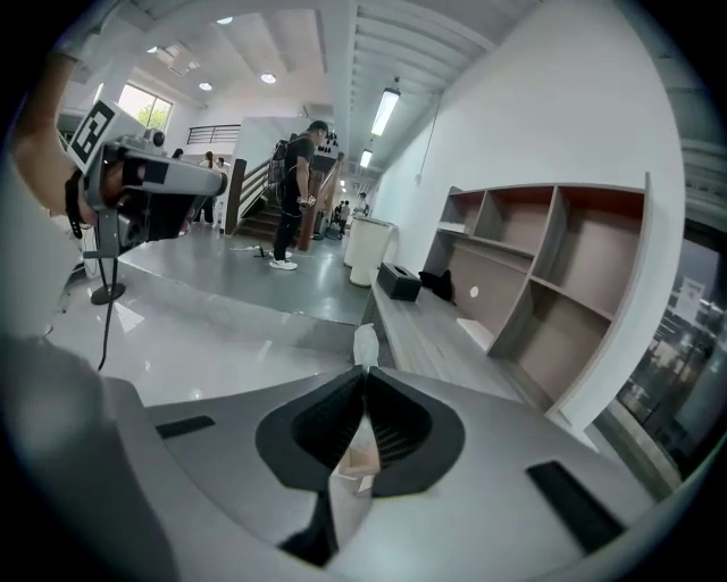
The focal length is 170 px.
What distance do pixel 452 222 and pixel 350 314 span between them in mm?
975

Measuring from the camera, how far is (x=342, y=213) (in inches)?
180.10

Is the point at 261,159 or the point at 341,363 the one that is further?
the point at 261,159

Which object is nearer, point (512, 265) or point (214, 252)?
point (512, 265)

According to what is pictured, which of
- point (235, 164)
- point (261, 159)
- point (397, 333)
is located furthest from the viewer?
point (261, 159)

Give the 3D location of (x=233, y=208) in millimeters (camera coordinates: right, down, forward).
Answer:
(-2368, -1364, 2427)

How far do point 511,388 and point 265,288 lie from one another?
5.281ft

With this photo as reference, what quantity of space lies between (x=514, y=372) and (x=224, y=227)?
151.54 inches

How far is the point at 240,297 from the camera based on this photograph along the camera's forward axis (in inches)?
43.07

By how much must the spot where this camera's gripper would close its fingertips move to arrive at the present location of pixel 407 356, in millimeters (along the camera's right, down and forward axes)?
(101, 113, 274)

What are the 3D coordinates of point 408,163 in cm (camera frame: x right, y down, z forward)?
(61.5, -184.1, 221.9)

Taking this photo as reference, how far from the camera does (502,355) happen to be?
47.3 centimetres

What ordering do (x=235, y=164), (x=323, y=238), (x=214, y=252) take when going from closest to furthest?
1. (x=214, y=252)
2. (x=235, y=164)
3. (x=323, y=238)

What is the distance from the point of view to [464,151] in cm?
94.3

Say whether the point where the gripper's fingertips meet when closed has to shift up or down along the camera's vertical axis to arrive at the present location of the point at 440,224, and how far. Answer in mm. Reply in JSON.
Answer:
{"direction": "up", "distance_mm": 382}

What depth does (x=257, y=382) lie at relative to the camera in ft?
2.762

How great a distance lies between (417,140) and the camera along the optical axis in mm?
1984

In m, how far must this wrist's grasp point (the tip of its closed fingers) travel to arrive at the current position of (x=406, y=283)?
0.600

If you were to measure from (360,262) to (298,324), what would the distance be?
103.8cm

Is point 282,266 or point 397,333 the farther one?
point 282,266

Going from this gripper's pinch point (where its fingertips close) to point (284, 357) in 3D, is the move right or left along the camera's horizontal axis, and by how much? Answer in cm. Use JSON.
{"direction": "left", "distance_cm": 57.7}

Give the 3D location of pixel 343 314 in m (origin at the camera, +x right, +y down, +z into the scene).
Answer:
(-0.185, 0.224, 1.318)

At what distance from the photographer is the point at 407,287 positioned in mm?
688

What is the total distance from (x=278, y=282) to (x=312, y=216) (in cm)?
169.1

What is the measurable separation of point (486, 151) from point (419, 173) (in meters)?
1.114

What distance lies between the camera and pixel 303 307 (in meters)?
1.237

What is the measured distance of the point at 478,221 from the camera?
0.607m
